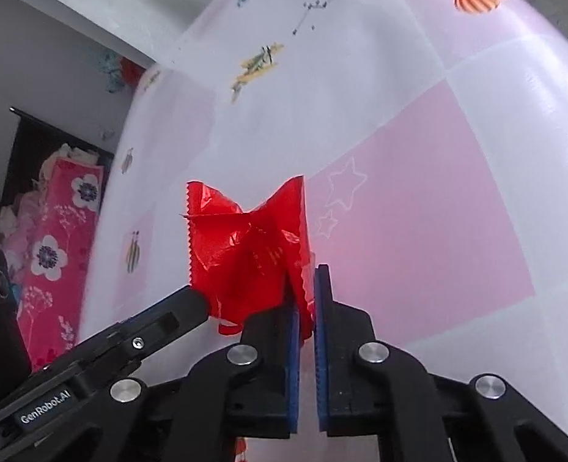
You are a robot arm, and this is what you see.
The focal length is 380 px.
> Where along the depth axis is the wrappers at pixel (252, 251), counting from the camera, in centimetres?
14.8
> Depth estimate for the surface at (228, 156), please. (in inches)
11.1
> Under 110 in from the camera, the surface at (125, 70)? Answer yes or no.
yes
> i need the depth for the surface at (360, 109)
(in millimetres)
183
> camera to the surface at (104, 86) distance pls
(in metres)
1.838
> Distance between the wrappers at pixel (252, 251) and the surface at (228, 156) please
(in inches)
6.0
